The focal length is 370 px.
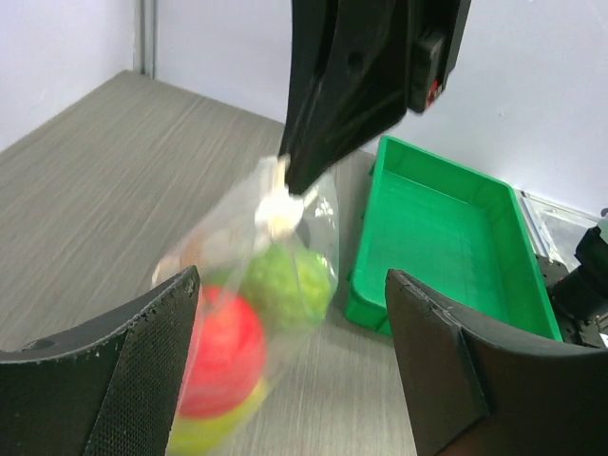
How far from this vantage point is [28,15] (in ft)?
1.411

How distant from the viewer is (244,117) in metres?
0.672

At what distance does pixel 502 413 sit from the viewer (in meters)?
0.066

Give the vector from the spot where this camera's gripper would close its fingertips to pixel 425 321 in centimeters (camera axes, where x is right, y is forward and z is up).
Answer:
(3.7, -4.7, -0.7)

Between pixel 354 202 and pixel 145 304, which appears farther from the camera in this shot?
pixel 354 202

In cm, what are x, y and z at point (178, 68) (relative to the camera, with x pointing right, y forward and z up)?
(-24.2, 70.6, 30.7)

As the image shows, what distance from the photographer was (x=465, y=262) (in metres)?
0.557

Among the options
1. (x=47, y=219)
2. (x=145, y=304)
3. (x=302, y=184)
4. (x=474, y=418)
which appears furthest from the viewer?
(x=47, y=219)

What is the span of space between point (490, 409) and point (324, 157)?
147mm

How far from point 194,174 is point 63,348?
0.473 meters

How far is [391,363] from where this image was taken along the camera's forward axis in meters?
0.400

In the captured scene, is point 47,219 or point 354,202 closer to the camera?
point 47,219

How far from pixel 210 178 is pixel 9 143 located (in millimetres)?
246

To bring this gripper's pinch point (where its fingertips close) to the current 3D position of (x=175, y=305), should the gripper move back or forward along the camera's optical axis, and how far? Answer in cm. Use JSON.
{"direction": "back", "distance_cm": 3.3}

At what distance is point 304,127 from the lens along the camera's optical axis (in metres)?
0.179

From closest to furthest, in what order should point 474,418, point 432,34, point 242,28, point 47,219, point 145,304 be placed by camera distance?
point 474,418, point 145,304, point 432,34, point 47,219, point 242,28

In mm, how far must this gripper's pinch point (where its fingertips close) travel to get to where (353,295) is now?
242

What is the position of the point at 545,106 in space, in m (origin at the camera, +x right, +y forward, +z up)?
(0.432, 0.661, 0.221)

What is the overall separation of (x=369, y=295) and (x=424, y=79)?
0.807 feet

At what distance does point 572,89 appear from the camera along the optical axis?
2.091 ft

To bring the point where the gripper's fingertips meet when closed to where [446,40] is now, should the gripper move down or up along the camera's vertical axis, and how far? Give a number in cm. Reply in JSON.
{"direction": "up", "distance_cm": 10.1}

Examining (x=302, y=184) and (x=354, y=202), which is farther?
(x=354, y=202)

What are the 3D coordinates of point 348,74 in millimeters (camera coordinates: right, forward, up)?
(18, 155, 65)

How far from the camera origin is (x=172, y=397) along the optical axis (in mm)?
112

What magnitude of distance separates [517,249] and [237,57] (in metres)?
0.570

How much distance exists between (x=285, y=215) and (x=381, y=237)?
36.2 cm

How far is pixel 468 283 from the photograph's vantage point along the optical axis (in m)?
0.526
